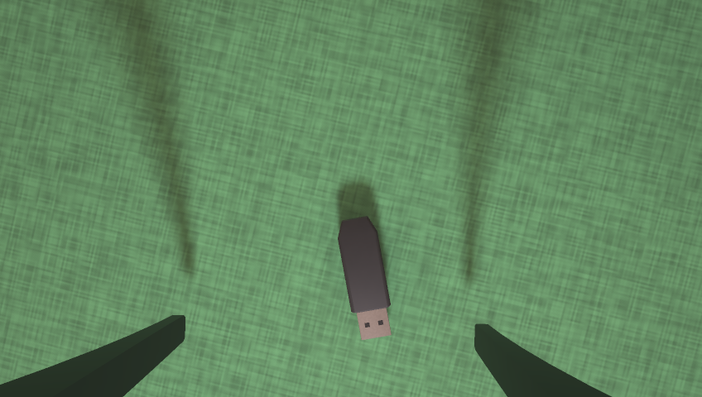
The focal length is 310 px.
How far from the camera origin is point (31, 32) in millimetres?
131

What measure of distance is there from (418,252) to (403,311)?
0.082ft

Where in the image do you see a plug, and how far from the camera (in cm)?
(365, 276), 11.9 cm

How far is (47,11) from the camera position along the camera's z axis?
131 mm

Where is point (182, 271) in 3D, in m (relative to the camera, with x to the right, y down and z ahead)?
(-0.070, 0.031, 0.131)

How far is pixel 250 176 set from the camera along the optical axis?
130 millimetres

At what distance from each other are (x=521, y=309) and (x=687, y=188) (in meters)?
0.082

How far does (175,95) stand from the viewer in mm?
130

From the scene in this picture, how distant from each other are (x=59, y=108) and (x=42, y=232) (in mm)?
52

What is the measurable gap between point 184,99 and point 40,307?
0.350 feet

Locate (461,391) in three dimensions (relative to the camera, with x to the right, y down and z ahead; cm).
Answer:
(4.5, 7.9, 12.9)

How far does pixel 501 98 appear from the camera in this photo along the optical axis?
12.7 centimetres

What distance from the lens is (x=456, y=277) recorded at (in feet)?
0.422

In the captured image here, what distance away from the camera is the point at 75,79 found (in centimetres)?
13.1

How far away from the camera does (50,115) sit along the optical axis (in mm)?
131
